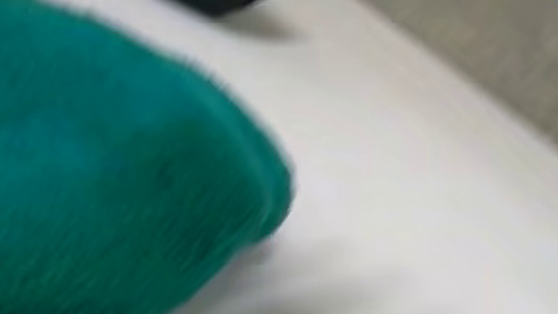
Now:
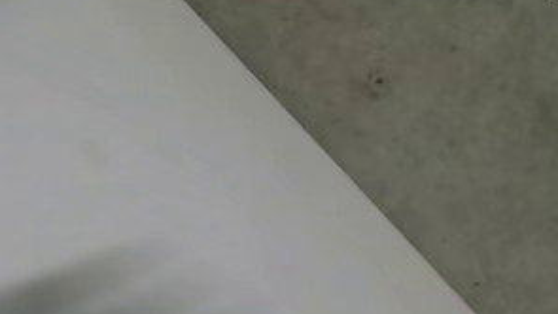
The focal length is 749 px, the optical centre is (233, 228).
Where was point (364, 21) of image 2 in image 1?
out of view
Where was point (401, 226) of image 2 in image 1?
out of view
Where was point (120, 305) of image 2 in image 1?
out of view
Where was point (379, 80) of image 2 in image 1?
out of view
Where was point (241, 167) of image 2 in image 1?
out of view
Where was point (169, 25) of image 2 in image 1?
out of view
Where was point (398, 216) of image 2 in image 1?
out of view
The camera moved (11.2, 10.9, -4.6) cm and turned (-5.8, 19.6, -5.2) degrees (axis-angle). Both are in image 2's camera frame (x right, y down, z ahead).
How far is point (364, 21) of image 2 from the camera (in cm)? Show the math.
In image 1: out of view, so can't triangulate
Estimated depth ≈ 65.0 cm
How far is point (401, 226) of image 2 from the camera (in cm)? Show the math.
In image 1: out of view, so can't triangulate
Estimated depth ≈ 66.6 cm
